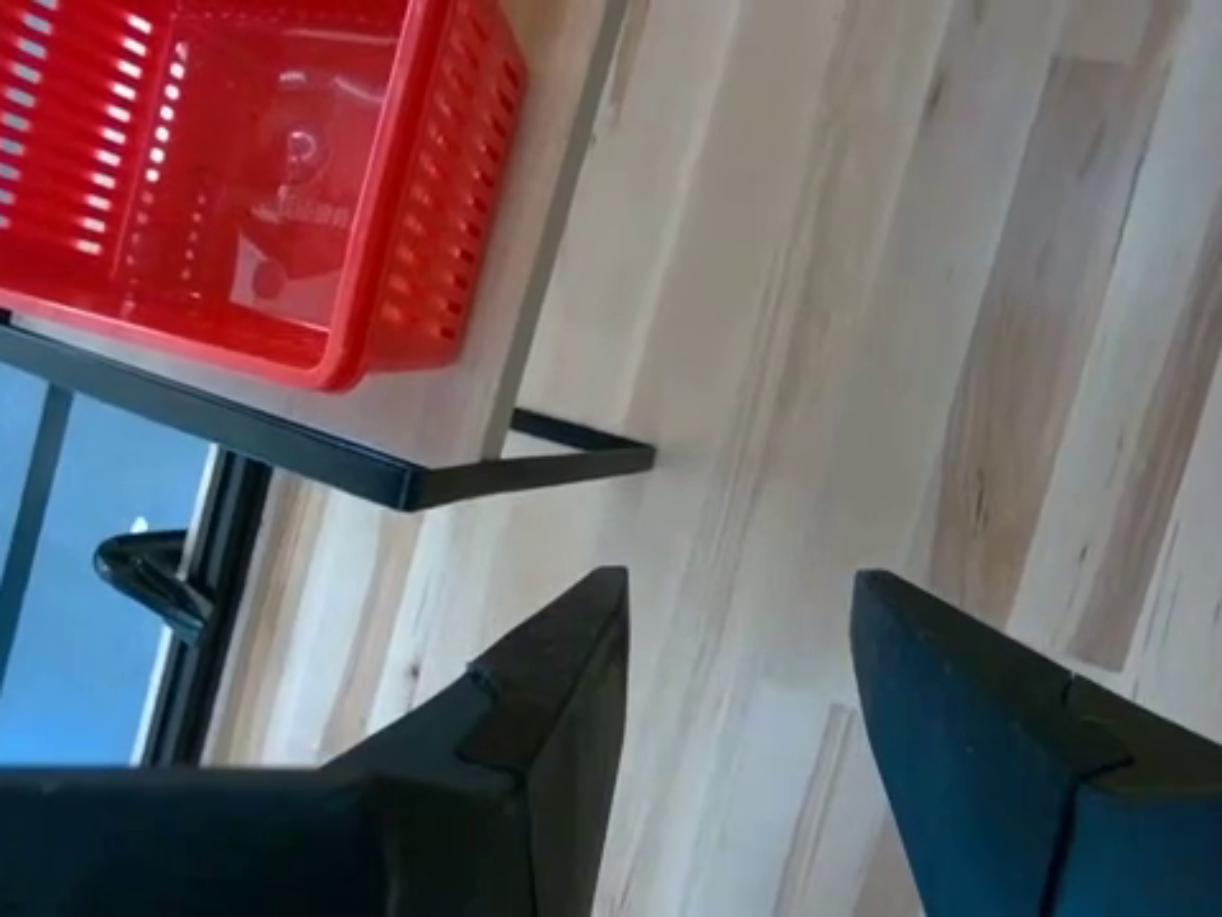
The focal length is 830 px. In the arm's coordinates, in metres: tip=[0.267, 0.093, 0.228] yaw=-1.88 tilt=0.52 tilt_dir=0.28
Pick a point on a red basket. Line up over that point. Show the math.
Red basket: at (197, 169)
Spot straight below the gripper: (888, 555)
Error right in the picture ≈ -0.200 m
Error up in the picture ≈ 0.127 m
Picture right, in the arm's axes = (cos(yaw), sin(yaw)) = (cos(-1.88), sin(-1.88)) = (-0.304, -0.953)
Picture up, in the arm's axes = (-sin(yaw), cos(yaw)) = (0.953, -0.304)
Move = error right · picture right + error up · picture up = -0.200 · (-0.304, -0.953) + 0.127 · (0.953, -0.304) = (0.182, 0.152) m
New position = tip + move = (0.267, 0.093) + (0.182, 0.152) = (0.449, 0.245) m
Distance to move = √(0.182² + 0.152²) = 0.237 m
Lined up already (within 0.02 m)? 0.237 ≥ 0.02, so no
